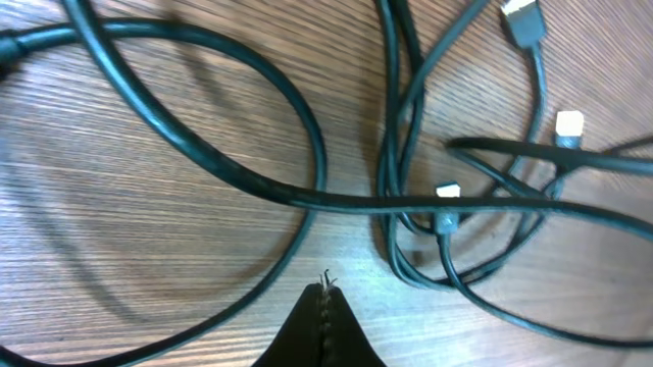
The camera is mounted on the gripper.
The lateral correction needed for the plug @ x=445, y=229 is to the right.
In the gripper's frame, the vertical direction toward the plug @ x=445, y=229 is down.
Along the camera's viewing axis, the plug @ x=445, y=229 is 0.179 m out.
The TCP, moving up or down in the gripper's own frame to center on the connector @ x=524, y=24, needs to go 0.072 m up.
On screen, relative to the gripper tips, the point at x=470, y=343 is lower.
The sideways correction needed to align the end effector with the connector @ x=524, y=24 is 0.092 m right.
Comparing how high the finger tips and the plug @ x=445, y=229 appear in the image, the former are lower.
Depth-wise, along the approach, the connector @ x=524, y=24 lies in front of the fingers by 0.099 m.
